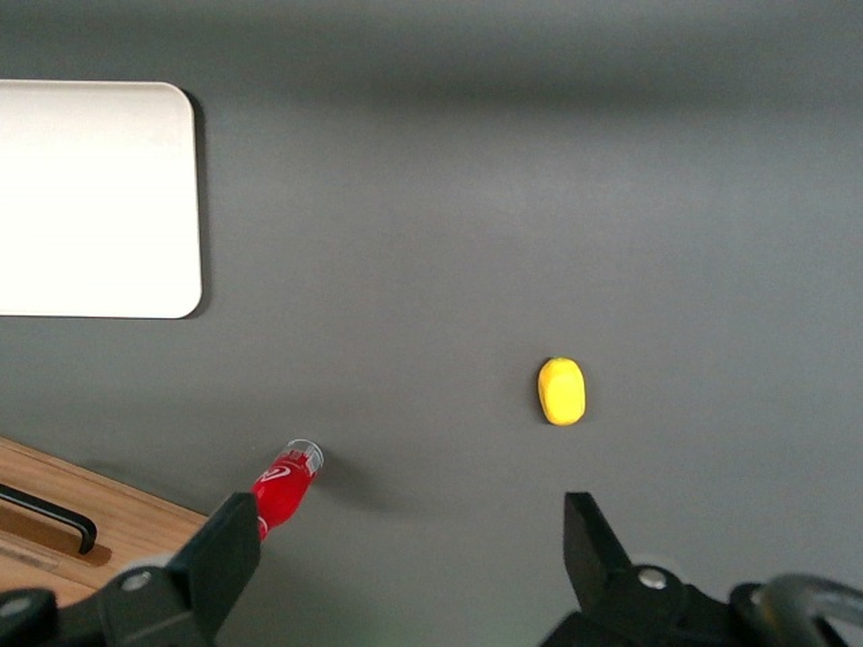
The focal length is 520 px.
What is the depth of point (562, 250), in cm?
60.8
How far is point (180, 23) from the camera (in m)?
0.574
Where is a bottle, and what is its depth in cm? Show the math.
Position in the image: (279, 488)
Edges: (265, 472), (300, 502)
Apparent size = sqrt((300 - 265)^2 + (502 - 472)^2) = 46 px
Real size ≈ 4.8 cm
Depth = focal length * real size / apparent size = 520 * 4.8 / 46 = 54.3 cm
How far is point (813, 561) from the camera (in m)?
0.664
